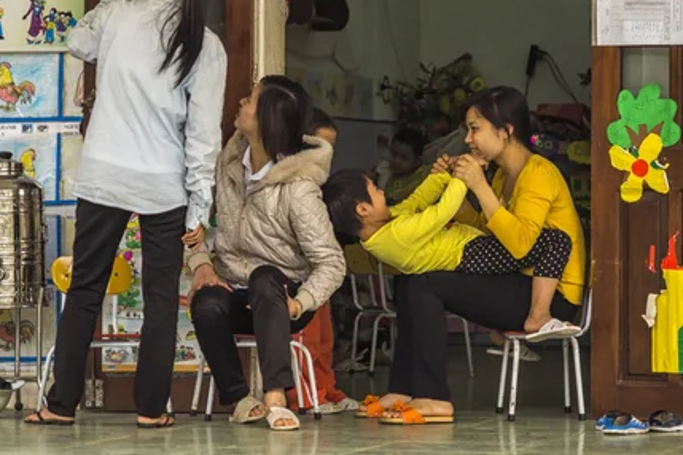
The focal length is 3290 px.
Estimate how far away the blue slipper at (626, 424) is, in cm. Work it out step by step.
Edge pixels: (597, 424), (648, 424)
Real span across the line of sight ≈ 17.1 cm
Span in the image = 648 − 597 = 51 px
Distance = focal length × real span / span in the image = 3290 × 17.1 / 51 = 1103.1 cm
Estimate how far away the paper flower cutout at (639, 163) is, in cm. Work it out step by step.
Edge pixels: (649, 133), (665, 194)
Real span across the line of sight ≈ 22.5 cm
Span in the image = √((665 − 649)² + (194 − 133)²) = 63 px
Distance = focal length × real span / span in the image = 3290 × 22.5 / 63 = 1175.0 cm
